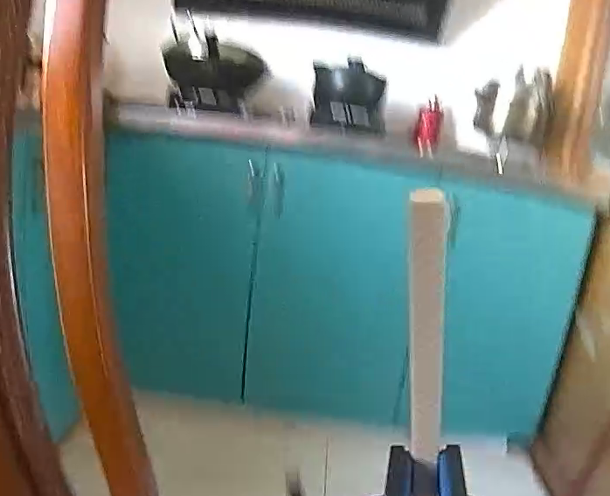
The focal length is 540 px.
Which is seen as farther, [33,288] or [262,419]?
[262,419]

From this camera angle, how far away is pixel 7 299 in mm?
222

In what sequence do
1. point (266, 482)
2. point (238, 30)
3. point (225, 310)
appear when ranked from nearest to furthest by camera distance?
point (266, 482) < point (225, 310) < point (238, 30)

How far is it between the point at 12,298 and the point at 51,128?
12.0cm

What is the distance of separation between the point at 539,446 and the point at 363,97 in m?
1.12

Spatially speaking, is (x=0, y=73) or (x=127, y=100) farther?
(x=127, y=100)

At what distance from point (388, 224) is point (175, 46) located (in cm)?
76.9

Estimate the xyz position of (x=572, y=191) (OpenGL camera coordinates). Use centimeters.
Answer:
(66.6, 16.2, -123.6)

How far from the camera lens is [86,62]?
301 millimetres

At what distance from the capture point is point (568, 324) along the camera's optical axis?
1.31 meters

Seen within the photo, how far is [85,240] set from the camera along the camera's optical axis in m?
0.32

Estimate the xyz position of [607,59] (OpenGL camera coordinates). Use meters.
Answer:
(0.876, 0.614, -1.378)

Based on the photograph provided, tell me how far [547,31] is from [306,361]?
4.463 feet

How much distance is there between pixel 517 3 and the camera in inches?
63.78

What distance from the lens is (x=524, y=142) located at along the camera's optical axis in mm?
1603

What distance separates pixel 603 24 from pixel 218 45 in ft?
3.78

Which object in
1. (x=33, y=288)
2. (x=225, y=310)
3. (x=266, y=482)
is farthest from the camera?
(x=225, y=310)

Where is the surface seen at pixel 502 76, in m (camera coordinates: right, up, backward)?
(0.633, 0.598, -1.667)

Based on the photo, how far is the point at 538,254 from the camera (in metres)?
1.28

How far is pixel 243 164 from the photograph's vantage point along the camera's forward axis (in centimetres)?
128.0

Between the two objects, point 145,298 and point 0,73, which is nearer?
point 0,73

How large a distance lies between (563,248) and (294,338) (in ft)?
2.41

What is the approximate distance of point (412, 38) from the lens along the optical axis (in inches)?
64.10
